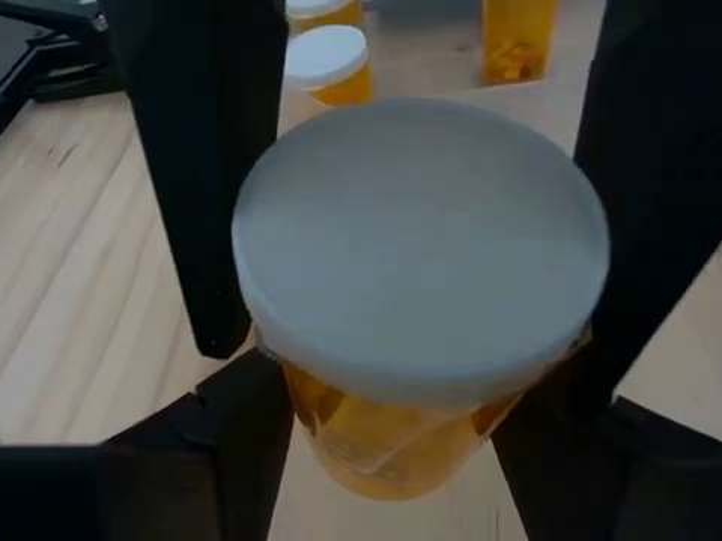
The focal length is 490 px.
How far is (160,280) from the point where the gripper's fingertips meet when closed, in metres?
0.193

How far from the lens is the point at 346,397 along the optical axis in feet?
0.198

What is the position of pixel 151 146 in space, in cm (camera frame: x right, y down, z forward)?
(-2.6, -1.5, 6.0)

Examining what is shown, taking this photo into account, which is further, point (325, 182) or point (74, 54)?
point (74, 54)

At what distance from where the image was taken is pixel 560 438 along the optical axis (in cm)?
7.3

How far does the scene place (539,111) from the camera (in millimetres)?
278

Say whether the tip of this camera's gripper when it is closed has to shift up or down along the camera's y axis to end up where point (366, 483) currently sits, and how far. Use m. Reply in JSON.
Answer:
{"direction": "down", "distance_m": 0.022}

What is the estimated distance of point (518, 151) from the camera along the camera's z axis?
68mm

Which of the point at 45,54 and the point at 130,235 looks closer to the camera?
the point at 130,235

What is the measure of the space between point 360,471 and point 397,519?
0.100 m

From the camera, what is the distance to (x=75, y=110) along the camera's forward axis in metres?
0.391

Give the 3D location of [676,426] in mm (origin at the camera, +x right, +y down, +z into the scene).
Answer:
(43, 21, 66)

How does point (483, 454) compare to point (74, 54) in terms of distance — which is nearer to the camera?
point (483, 454)

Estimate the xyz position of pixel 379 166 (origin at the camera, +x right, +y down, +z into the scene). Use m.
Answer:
(0.003, -0.014, 0.068)

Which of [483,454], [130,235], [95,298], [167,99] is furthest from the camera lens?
[130,235]

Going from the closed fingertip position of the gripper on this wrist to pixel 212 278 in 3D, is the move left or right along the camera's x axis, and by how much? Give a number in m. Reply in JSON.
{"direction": "left", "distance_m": 0.030}

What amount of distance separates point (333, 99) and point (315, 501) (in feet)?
0.588

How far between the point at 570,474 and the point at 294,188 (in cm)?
5.7

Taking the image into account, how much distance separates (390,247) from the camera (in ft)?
0.201

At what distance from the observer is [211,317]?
0.074m

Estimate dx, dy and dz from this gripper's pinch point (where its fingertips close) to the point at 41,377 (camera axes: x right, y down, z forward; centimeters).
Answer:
(-16.6, 3.3, 12.5)

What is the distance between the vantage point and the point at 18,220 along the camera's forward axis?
12.39 inches

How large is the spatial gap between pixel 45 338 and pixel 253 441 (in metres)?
0.230

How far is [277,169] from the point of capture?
6.7 cm

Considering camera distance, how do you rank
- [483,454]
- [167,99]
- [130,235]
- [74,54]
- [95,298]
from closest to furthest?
[167,99] < [483,454] < [95,298] < [130,235] < [74,54]

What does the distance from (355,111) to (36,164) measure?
0.371 meters
